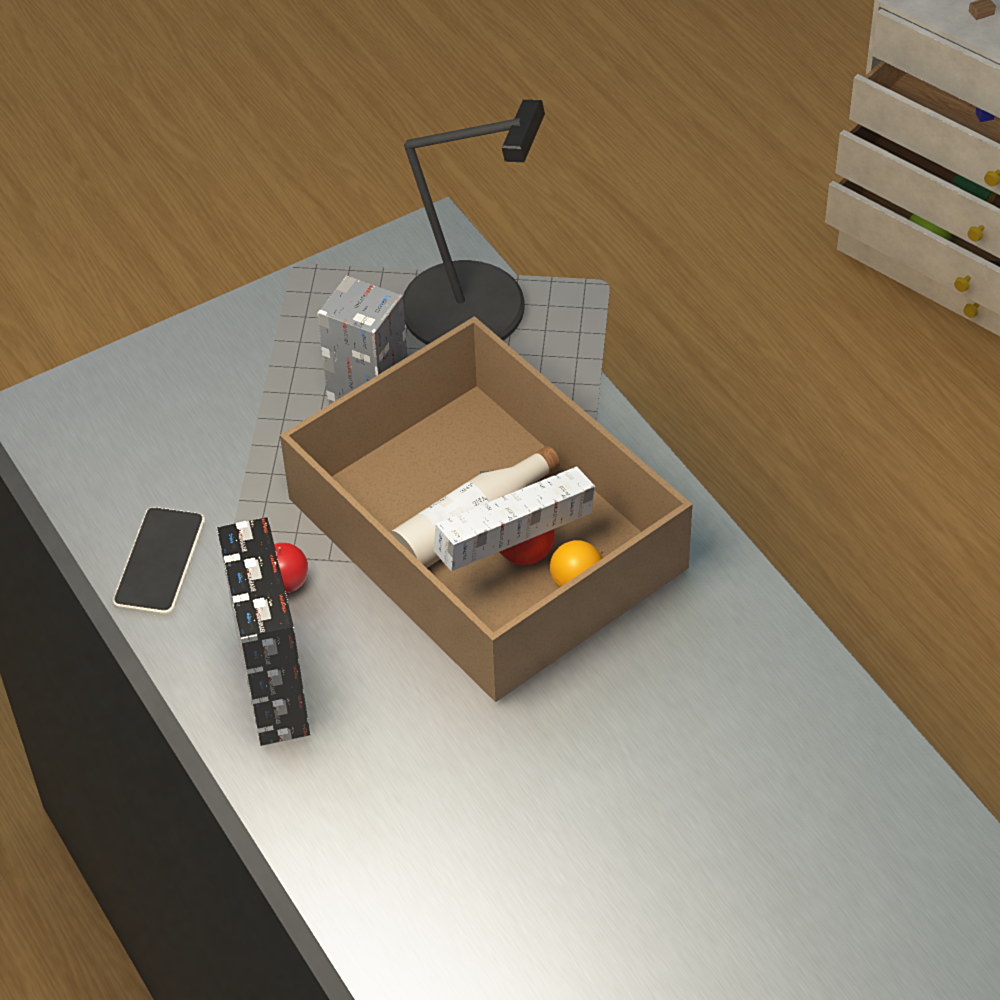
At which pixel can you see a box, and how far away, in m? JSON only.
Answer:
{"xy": [360, 335], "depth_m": 2.853}

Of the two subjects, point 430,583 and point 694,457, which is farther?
point 694,457

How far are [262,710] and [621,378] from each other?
5.817 ft

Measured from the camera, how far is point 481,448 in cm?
296.4

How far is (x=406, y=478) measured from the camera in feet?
9.630

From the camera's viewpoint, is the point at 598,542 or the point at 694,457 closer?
the point at 598,542

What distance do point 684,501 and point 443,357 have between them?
38.8 cm

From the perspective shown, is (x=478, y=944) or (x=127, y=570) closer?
(x=478, y=944)

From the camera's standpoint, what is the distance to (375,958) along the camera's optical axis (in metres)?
2.517

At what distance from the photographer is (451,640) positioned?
273.0 cm

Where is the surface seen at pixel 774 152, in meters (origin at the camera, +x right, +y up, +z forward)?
(0.539, 0.683, 4.660)

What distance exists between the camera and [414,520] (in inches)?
110.95

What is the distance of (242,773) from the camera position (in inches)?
105.13

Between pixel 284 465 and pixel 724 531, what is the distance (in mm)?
539

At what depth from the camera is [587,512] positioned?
2799 millimetres

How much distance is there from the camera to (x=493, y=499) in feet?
9.326

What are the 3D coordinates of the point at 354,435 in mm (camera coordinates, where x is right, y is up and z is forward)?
(-179, 79, 2919)

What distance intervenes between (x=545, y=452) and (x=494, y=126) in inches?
15.70
